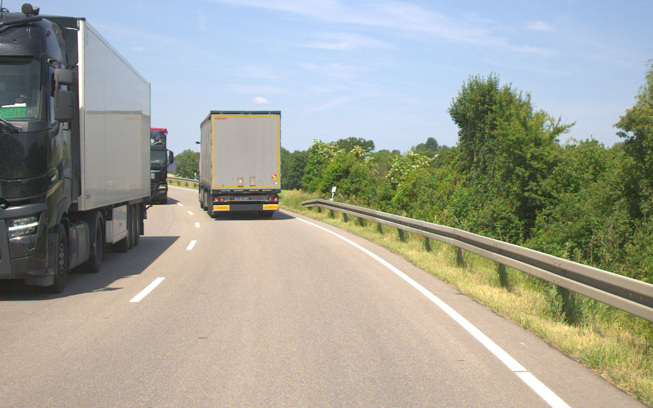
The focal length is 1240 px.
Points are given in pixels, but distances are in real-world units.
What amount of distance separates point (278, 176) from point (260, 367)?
3401 centimetres

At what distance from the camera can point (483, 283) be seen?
1790 centimetres

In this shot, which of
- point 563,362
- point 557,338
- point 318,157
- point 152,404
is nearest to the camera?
point 152,404

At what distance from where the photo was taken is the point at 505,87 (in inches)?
1606

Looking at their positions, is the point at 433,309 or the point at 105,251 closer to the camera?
the point at 433,309

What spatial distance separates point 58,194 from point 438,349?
7245 millimetres

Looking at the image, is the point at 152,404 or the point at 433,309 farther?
the point at 433,309

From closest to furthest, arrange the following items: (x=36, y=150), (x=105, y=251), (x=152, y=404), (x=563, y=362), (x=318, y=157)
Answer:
(x=152, y=404), (x=563, y=362), (x=36, y=150), (x=105, y=251), (x=318, y=157)

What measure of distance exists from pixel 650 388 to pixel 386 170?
61.5 metres

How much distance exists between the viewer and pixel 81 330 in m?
12.7

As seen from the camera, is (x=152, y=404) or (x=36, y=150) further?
(x=36, y=150)

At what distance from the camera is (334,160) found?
249ft

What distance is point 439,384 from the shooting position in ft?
30.8

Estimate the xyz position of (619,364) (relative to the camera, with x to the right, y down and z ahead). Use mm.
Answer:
(2404, 1311, 10152)

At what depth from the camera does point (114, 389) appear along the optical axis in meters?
9.15

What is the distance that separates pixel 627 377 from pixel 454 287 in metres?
8.18

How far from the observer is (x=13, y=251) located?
16.8 m

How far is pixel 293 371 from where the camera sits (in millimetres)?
10053

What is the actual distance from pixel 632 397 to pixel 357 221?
29408 millimetres

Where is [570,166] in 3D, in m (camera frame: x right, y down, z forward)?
(7.08, -1.06, 35.78)

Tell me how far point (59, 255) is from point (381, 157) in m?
59.6

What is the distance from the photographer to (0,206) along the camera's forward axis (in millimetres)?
16683

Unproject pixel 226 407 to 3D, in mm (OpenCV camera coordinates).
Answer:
(-680, 1379, 8442)
